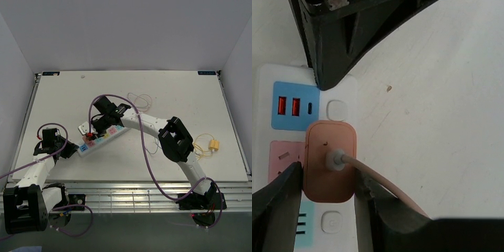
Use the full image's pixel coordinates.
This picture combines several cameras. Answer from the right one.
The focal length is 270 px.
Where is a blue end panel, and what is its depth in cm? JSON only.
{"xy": [306, 92], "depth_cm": 19.3}
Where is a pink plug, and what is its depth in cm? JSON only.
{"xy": [323, 141], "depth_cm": 13.8}
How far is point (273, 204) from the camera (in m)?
0.088
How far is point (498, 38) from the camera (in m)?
0.311
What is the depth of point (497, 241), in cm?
3.2
